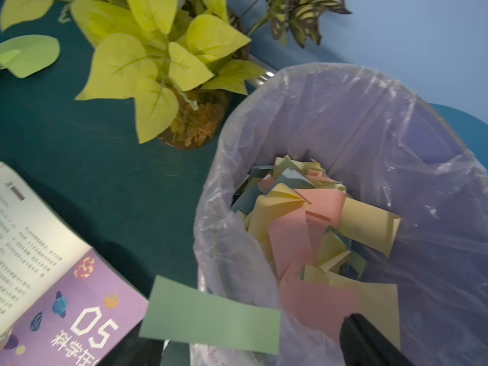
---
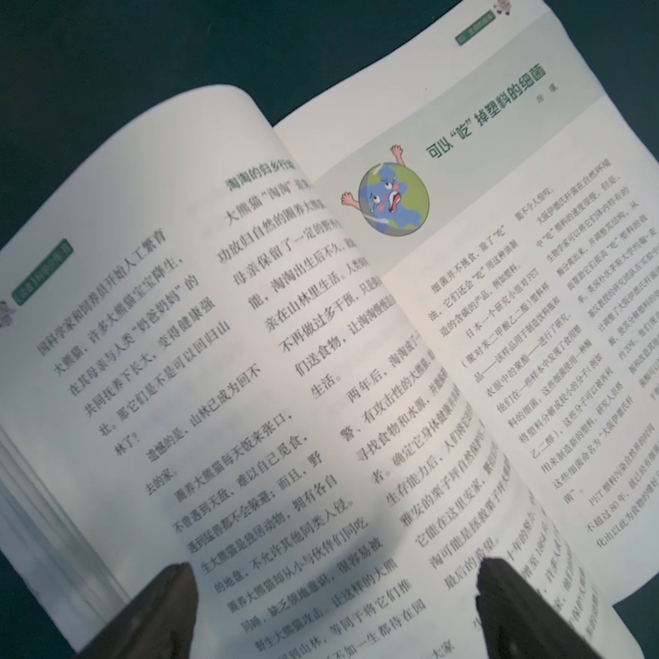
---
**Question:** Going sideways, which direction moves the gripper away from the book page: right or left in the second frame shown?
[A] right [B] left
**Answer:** [B] left

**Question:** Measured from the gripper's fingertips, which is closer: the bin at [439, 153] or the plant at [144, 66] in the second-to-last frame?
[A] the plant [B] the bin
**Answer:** [A] the plant

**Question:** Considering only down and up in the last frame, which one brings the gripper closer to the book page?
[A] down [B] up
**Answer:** [B] up

